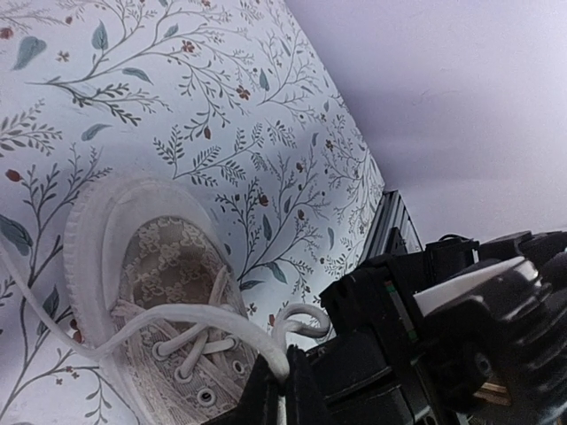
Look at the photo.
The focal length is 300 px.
Query: Does the hand's line of travel pass the sneaker at column 164, row 325 at a distance of 4.1 cm or less?
Result: no
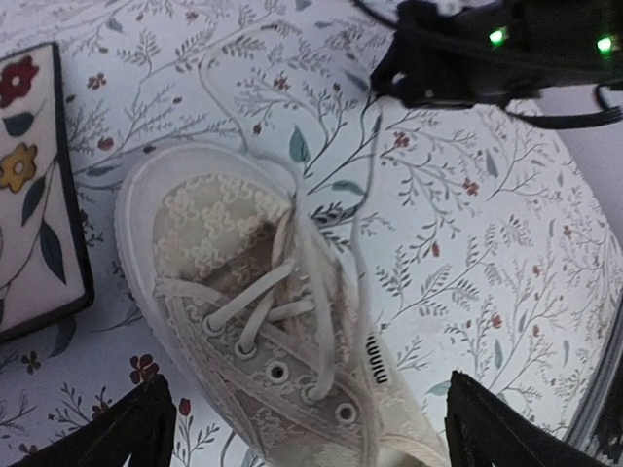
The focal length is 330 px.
Query: Does the hand's line of travel pass the shoe at column 275, row 313 at a distance of 3 cm or less?
Result: yes
